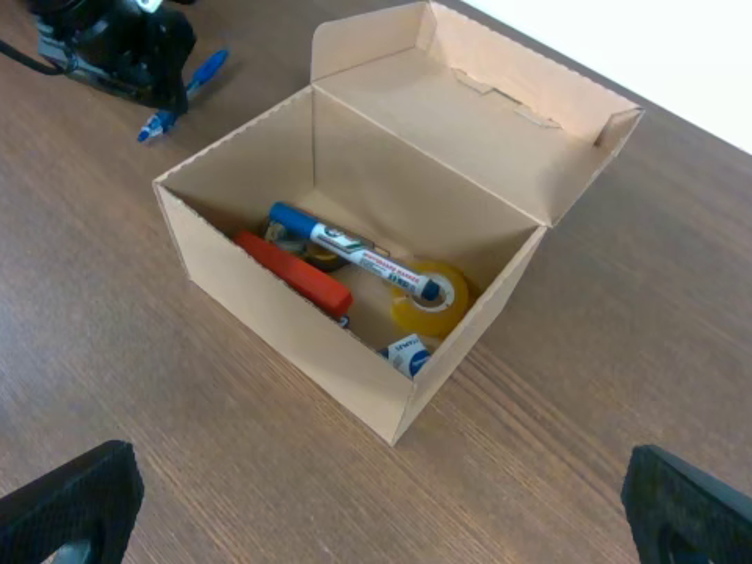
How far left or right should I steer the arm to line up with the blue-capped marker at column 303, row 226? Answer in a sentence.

The off-center distance of the blue-capped marker at column 303, row 226 from the gripper centerline is 61 millimetres left.

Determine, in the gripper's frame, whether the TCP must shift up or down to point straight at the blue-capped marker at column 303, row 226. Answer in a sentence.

In the gripper's own frame, the vertical direction toward the blue-capped marker at column 303, row 226 is down.

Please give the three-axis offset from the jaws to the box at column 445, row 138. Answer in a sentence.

In gripper coordinates, the offset from the fingertips to the box is 40 millimetres right, 16 millimetres up and 281 millimetres forward.

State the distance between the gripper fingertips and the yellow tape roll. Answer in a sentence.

Measured at the fingertips, my distance to the yellow tape roll is 265 millimetres.

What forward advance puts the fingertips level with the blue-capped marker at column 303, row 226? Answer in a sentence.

For the fingertips to be even with the blue-capped marker at column 303, row 226, the arm must advance 282 millimetres.

